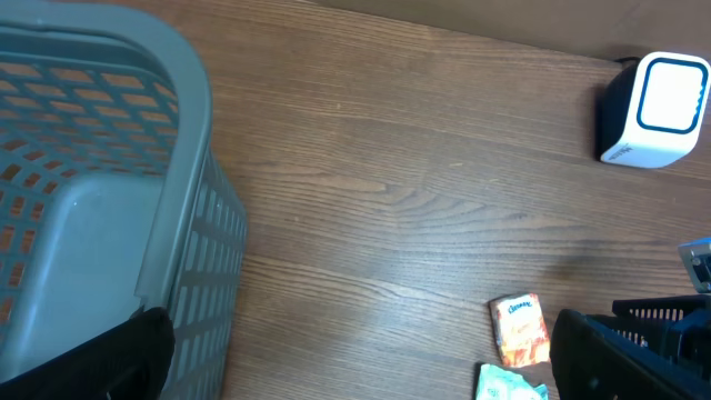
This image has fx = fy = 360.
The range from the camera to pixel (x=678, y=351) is 27.8 centimeters.
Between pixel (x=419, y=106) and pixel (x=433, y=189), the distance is 12.2 centimeters.
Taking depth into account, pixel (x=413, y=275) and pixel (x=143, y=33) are 36.4 centimeters apart.
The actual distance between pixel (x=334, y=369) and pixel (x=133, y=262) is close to 27.3 centimeters.
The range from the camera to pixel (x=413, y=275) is 44.8 centimeters.
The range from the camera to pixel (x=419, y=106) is 50.4 centimeters.
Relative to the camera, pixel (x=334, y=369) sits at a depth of 42.1 centimeters.
